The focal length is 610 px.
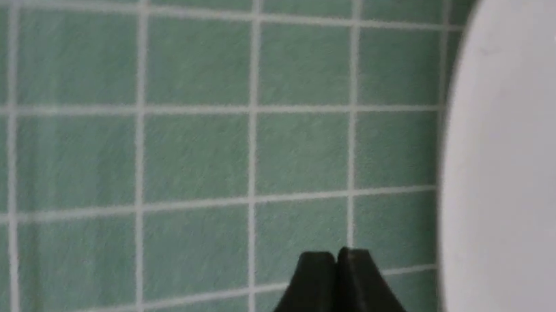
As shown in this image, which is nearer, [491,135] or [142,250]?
[142,250]

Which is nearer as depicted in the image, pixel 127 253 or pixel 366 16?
pixel 127 253

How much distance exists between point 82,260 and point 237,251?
6.5cm

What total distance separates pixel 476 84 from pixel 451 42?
0.027 meters

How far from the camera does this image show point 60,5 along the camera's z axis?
25.1 cm

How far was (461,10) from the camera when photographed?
1.005 ft

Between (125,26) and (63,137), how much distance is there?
0.171ft

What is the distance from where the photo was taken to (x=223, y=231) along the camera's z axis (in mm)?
277

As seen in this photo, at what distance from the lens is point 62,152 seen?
0.837 ft

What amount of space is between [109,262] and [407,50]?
0.169 metres

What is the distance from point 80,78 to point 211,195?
74 millimetres

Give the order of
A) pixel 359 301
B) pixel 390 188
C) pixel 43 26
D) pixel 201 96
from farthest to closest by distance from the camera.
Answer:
pixel 390 188
pixel 201 96
pixel 43 26
pixel 359 301

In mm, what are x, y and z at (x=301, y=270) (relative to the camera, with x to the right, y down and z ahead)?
(4, 19, 105)

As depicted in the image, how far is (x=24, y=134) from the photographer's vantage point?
25.0cm

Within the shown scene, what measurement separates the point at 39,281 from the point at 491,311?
213 mm

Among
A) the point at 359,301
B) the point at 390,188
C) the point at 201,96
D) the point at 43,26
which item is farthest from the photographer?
the point at 390,188

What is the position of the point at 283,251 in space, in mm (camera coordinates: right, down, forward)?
(3, 44, 285)

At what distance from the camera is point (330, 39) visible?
286 millimetres

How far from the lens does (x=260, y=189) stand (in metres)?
0.281

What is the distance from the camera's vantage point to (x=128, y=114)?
0.858ft

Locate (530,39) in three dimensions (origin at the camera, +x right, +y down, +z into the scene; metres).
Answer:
(0.128, -0.059, 0.306)

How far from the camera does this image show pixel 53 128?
0.253 metres
